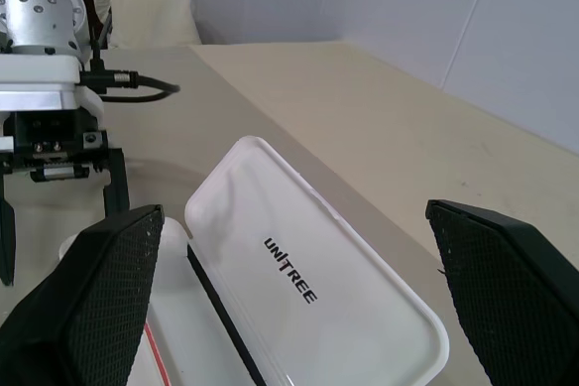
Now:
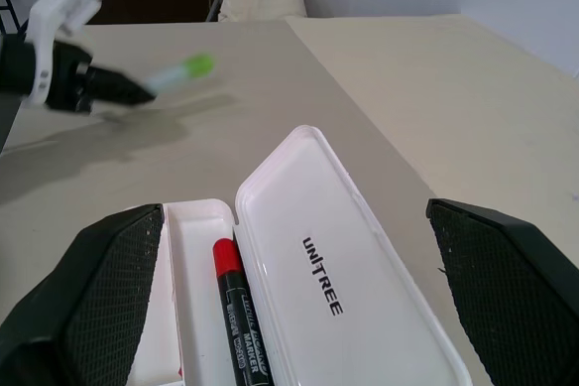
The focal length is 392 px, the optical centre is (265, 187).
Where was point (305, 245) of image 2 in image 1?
[267, 245]
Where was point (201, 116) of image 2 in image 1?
[126, 141]
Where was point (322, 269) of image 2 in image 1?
[289, 264]
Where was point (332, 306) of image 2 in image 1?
[305, 295]
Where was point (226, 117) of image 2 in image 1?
[152, 140]
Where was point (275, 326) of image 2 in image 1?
[250, 327]
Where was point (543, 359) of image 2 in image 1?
on the gripper
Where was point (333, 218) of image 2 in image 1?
[292, 216]
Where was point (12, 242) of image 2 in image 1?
out of view
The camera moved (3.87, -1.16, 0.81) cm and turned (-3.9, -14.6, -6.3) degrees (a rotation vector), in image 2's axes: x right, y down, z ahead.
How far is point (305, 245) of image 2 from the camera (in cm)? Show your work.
Match in image 1: (267, 245)
Lens distortion: small
With the camera's turn undone = (267, 245) rotated by (3.9, 14.6, 6.3) degrees = (363, 225)
Disparity in x = 363 - 305 = 58 px
Pixels from centre = 363 - 265 = 98 px
Depth = (focal length * move right - pixels from centre * move ahead) / disparity = (392 * 3.87 - 98 * 0.81) / 58 = (1517.04 - 79.38) / 58 = 1437.66 / 58 = 24.8 cm
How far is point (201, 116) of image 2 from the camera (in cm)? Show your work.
Match in image 1: (126, 141)
Lens distortion: small
With the camera's turn undone = (126, 141) rotated by (3.9, 14.6, 6.3) degrees = (237, 108)
Disparity in x = 237 - 201 = 36 px
Pixels from centre = 237 - 265 = -28 px
Depth = (focal length * move right - pixels from centre * move ahead) / disparity = (392 * 3.87 - (-28) * 0.81) / 36 = (1517.04 - (-22.68)) / 36 = 1539.72 / 36 = 42.8 cm
